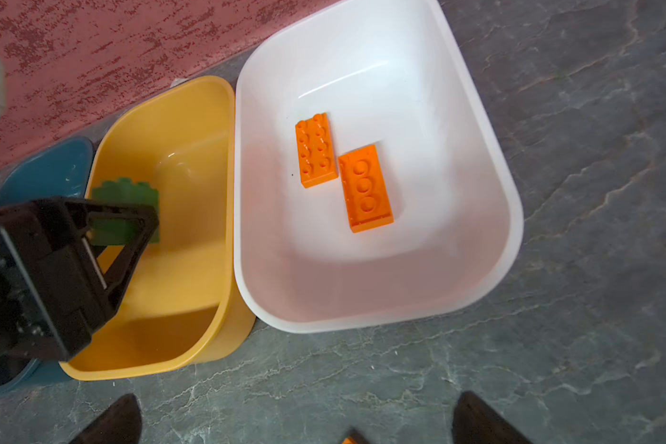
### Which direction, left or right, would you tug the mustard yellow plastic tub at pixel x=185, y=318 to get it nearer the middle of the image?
right

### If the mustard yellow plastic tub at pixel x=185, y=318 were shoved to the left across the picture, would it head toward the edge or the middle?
the edge

